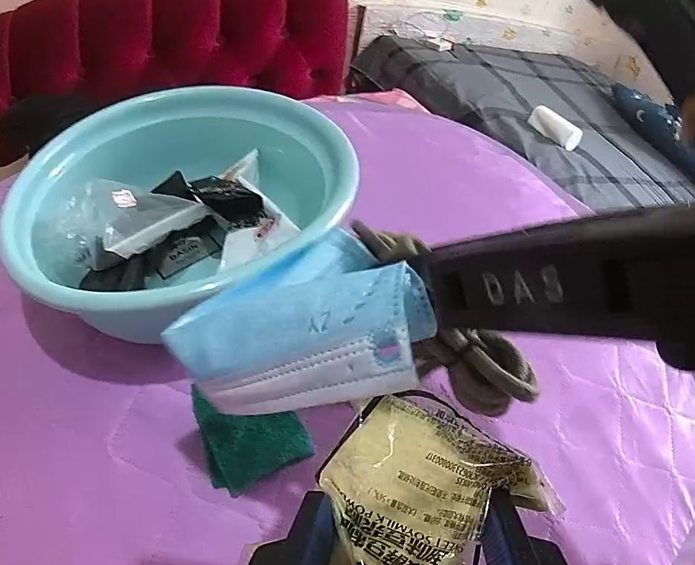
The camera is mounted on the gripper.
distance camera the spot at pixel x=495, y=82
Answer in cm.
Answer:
about 129.6 cm
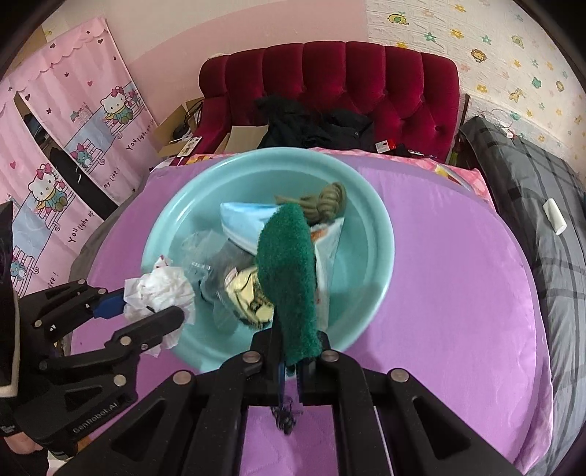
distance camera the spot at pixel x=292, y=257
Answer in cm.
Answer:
about 9.3 cm
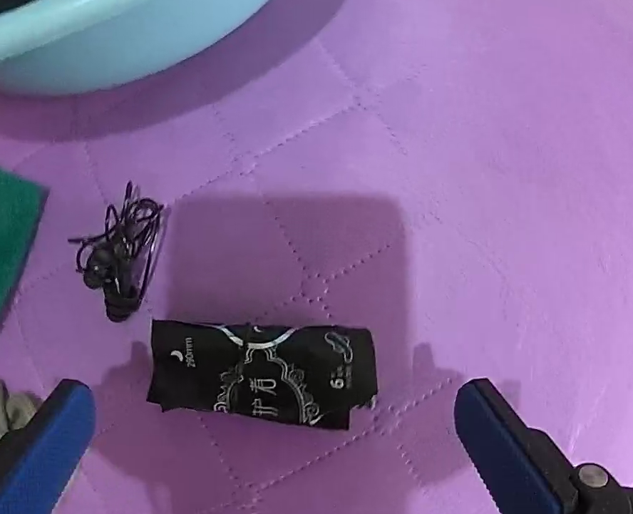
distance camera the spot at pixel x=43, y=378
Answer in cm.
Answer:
about 14.8 cm
